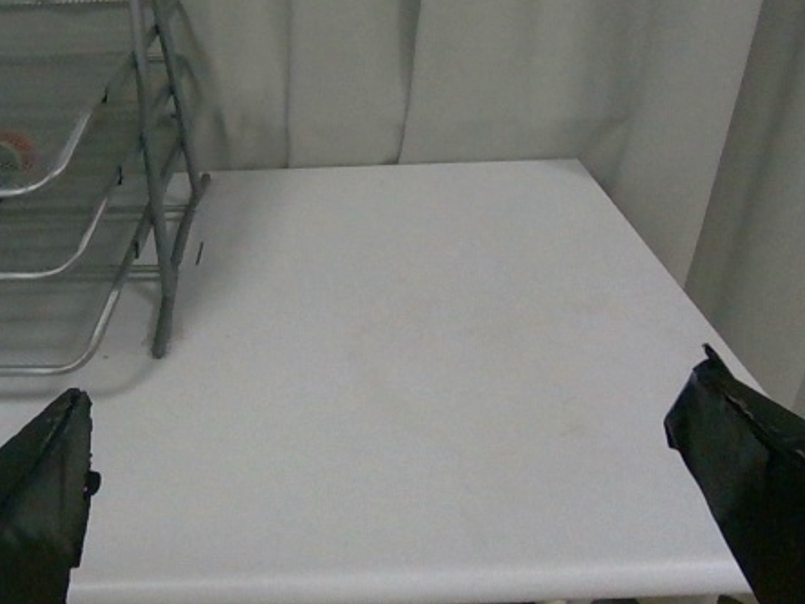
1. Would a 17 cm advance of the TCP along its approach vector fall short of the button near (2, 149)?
Yep.
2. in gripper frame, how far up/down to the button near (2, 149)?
Move 11.4 cm down.
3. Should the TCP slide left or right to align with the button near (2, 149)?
Hmm, left.
